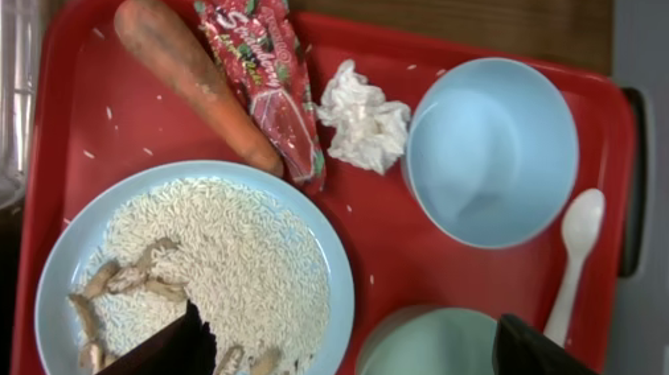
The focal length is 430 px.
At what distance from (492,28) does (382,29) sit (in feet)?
0.300

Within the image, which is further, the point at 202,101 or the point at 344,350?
the point at 344,350

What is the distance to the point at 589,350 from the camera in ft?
1.087

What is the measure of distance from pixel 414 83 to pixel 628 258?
0.216 m

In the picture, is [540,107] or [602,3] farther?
[602,3]

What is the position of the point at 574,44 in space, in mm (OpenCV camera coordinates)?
(186, -111, 321)

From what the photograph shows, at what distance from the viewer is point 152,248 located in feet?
0.867

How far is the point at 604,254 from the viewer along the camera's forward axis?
324mm

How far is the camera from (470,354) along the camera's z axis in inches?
12.27

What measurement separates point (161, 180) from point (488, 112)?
22.4cm

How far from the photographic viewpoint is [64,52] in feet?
0.822

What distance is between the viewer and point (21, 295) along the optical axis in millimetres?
248

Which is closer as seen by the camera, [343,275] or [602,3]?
[343,275]

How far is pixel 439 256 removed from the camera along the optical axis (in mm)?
310

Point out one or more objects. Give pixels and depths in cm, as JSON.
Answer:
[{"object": "crumpled tissue", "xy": [364, 118], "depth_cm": 25.9}, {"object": "pale blue plate", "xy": [56, 289], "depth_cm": 25.4}, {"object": "red snack wrapper", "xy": [267, 78], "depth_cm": 26.7}, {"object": "pale blue bowl", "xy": [492, 152], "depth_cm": 30.9}]

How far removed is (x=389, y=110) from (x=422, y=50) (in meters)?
0.066

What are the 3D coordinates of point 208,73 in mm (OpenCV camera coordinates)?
(-72, -65, 248)

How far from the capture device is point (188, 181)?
0.268 metres
